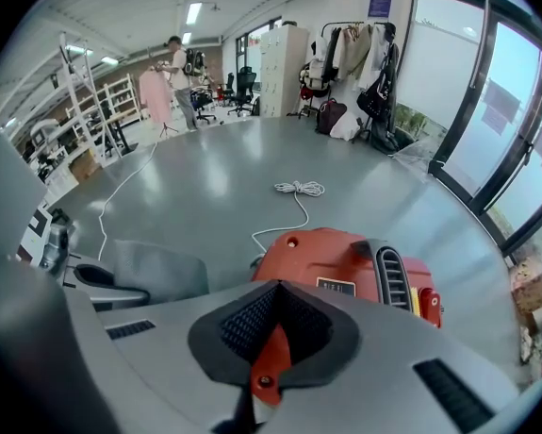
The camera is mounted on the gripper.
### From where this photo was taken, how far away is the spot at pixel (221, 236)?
62.4 cm

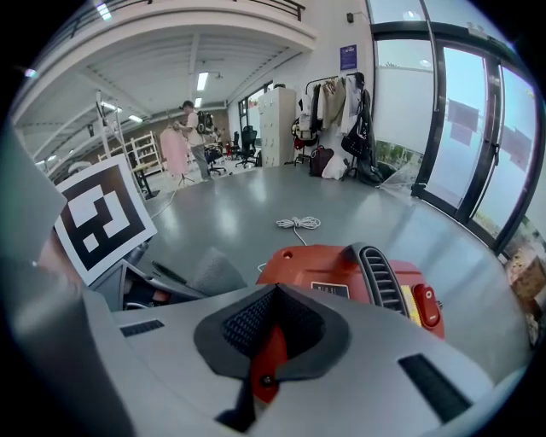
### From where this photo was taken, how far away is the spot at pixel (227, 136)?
532.3 cm

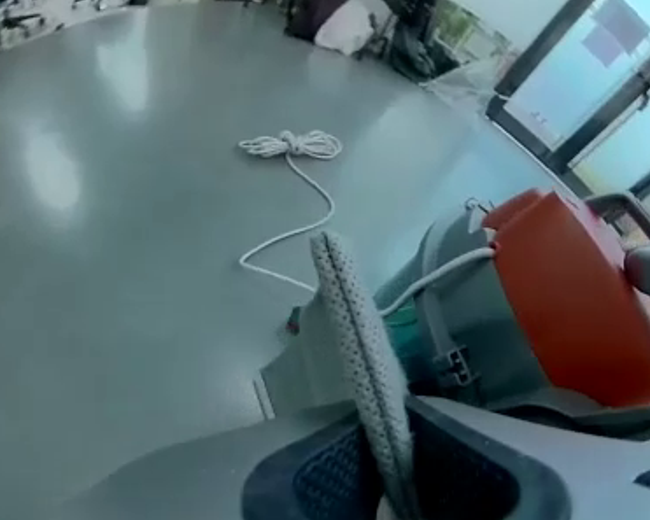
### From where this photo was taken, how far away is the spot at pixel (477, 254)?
16.3 cm

